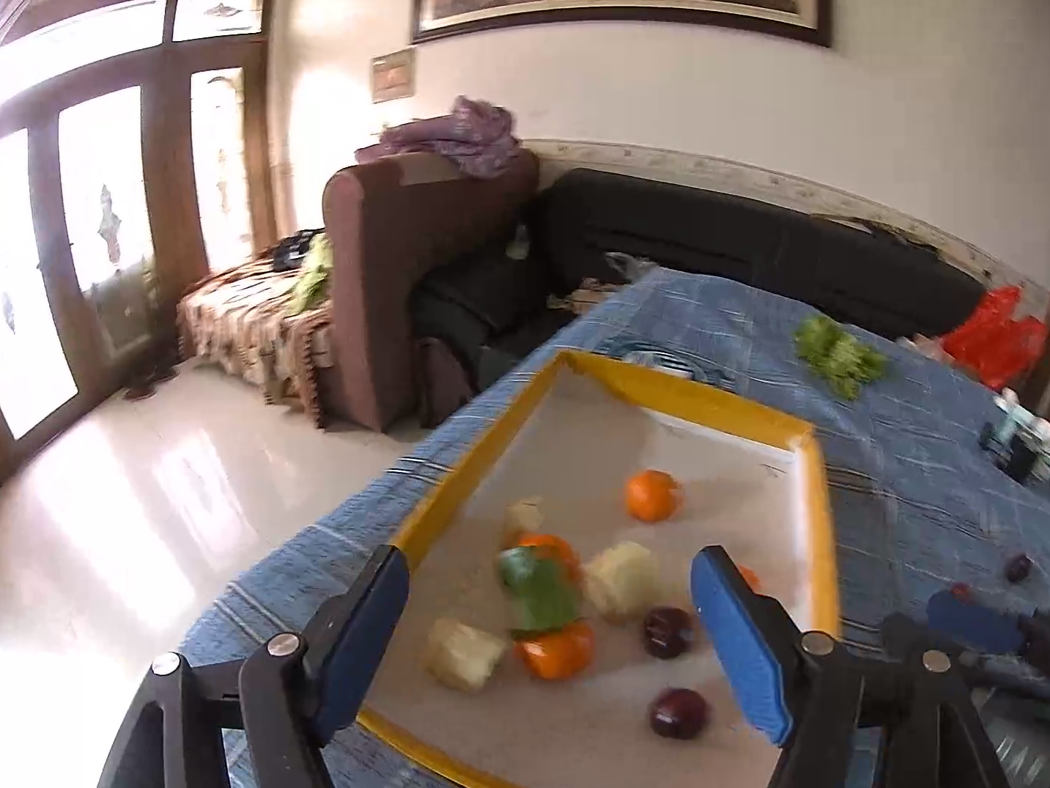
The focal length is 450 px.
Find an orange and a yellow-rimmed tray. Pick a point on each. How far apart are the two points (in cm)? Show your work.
Orange: pixel (653, 494), depth ≈ 28.1 cm
Yellow-rimmed tray: pixel (571, 752), depth ≈ 16.9 cm
Gap across the image ≈ 12.1 cm
Depth gap = 28.1 − 16.9 = 11.2 cm
Total distance = √(gap across the image² + depth gap²) = √(12.1² + 11.2²) = 16.5 cm
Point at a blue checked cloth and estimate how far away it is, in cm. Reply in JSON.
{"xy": [925, 517], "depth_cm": 29.3}
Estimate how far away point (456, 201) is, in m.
1.31
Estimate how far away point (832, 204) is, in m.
1.30
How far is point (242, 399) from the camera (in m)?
1.72
